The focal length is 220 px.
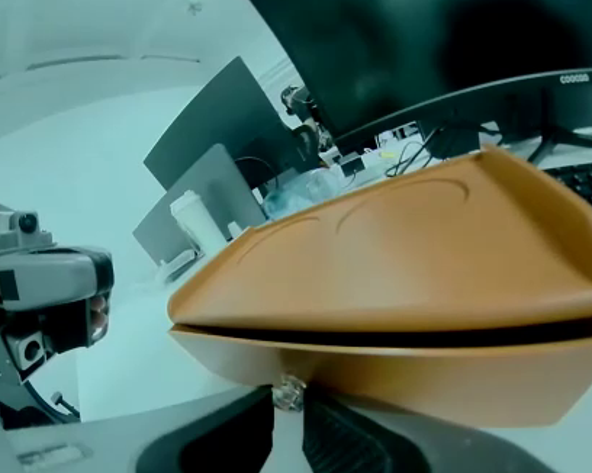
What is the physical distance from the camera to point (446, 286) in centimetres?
6.2

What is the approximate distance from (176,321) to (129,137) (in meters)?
2.611

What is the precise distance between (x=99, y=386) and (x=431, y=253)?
0.561 m

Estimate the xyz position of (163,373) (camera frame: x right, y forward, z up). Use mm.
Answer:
(-187, 237, -184)

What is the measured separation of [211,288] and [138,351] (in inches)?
13.15

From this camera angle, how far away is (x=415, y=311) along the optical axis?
2.39 inches

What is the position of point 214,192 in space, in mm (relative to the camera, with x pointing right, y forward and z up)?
(-239, 628, 135)

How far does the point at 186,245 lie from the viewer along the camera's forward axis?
819 mm

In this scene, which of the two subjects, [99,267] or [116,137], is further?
[116,137]

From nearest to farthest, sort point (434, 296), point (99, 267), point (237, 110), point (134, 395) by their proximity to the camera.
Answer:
point (434, 296), point (99, 267), point (134, 395), point (237, 110)

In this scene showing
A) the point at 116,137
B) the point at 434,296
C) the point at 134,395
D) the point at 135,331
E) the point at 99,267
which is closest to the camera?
the point at 434,296

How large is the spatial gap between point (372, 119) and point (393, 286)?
24.2 centimetres

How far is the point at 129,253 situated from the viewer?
160.2 centimetres

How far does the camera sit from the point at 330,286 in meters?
0.094

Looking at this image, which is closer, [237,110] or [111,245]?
[237,110]

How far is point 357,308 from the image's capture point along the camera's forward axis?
7.6 centimetres

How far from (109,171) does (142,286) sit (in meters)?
1.518

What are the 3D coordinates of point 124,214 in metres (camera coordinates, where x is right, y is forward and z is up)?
(-1.510, 1.663, 0.252)

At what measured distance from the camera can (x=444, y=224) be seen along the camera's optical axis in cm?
9.1

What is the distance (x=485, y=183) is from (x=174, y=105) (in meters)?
3.313

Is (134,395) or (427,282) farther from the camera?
(134,395)

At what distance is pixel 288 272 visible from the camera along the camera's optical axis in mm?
129

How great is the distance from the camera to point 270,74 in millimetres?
2726
